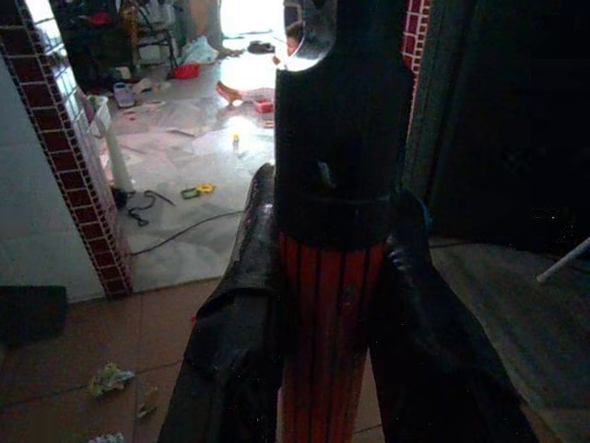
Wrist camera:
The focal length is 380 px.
Question: distance from camera to the point at (6, 224)? I need it in cm. A rough figure will do. Tell me briefly.
Answer: Somewhere near 93 cm.

Question: What distance is the point at (460, 16) from the camera at? I need it in cm. A rough figure will do. Answer in a sentence.
Answer: The depth is 96 cm.

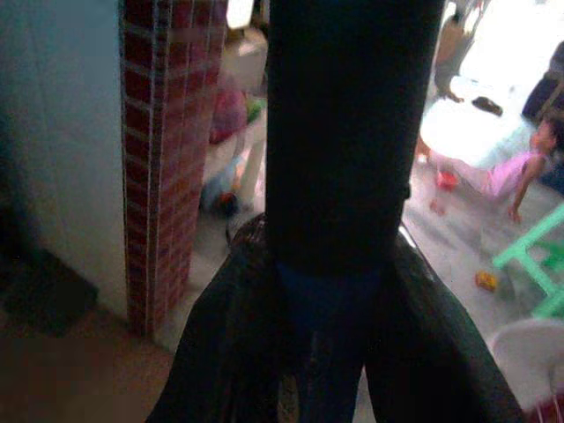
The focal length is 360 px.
Question: distance from camera to the point at (158, 296)? I need it in cm. A rough figure will do. Tell me briefly.
Answer: Somewhere near 81 cm.

Question: What distance is the point at (370, 332) from the camera at? I need it in cm. A rough figure will do. Answer in a sentence.
Answer: The depth is 7 cm.

